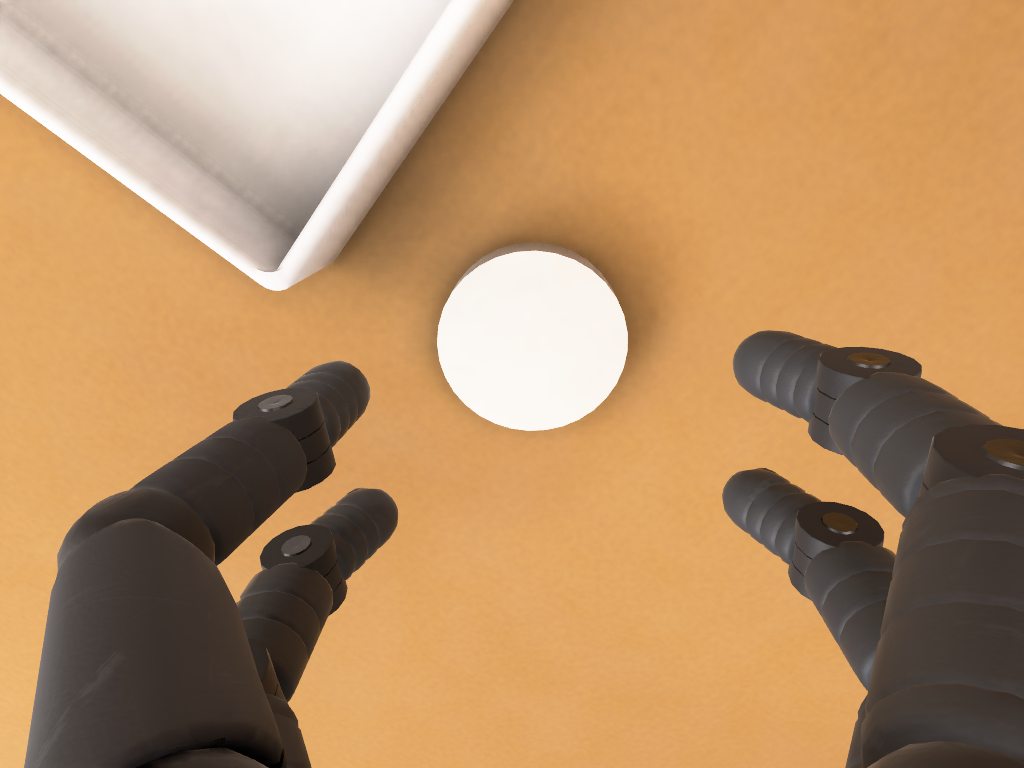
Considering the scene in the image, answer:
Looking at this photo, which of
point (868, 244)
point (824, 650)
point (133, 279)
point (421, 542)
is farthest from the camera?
point (824, 650)

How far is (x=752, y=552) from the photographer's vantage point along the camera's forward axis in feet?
1.064

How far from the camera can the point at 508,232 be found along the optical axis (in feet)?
0.835

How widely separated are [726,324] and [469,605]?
236mm

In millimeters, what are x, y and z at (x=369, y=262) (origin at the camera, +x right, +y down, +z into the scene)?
(-70, -60, 263)

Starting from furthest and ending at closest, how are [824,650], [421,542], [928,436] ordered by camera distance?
[824,650] > [421,542] > [928,436]

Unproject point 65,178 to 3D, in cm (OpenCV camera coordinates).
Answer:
(-21.1, -9.7, 25.4)

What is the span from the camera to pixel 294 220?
0.251 metres

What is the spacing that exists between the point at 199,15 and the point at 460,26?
4.85 inches

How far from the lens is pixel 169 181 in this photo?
0.690 ft

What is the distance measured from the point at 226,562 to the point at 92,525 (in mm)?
318

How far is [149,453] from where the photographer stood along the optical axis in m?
0.315

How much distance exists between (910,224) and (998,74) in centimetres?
6.2

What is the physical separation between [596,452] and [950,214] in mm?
198

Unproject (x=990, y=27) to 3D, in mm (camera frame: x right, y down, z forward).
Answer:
(190, -142, 214)

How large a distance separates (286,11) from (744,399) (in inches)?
10.81

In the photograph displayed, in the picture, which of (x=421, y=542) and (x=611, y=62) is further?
(x=421, y=542)

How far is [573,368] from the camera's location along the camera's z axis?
0.254 metres

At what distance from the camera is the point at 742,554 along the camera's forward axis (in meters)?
0.325

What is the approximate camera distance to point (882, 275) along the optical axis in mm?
255

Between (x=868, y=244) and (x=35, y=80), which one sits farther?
(x=868, y=244)

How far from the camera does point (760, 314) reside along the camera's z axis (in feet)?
0.870

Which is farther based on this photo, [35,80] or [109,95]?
[109,95]
